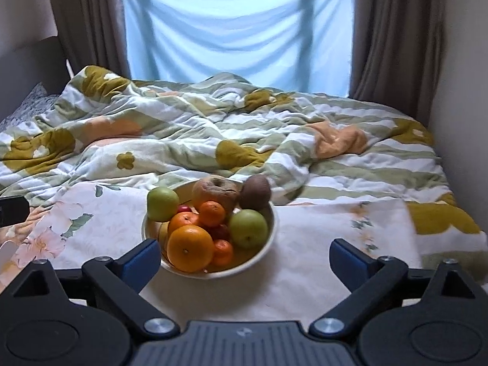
- Sorting the large orange at (190, 244) and the brown apple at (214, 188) by pixel row counted from the top, smallest first, which ends up first in the list: the large orange at (190, 244) or the brown apple?
= the brown apple
- If you crop this photo a little at a time from the bottom edge, which of the brown apple or the large orange at (190, 244) gets cut off first?
= the large orange
